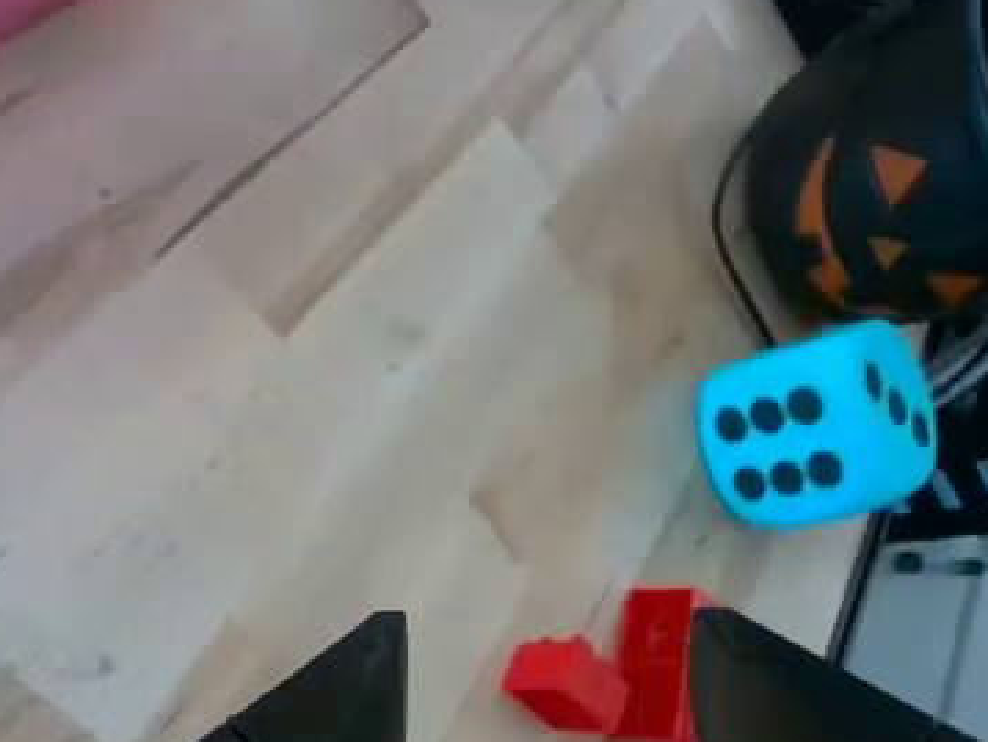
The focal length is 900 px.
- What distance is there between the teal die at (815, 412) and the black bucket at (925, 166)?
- It comes to 12.6 cm.
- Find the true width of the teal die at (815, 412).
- About 10.7 cm.
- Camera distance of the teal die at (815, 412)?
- 38.4 cm.
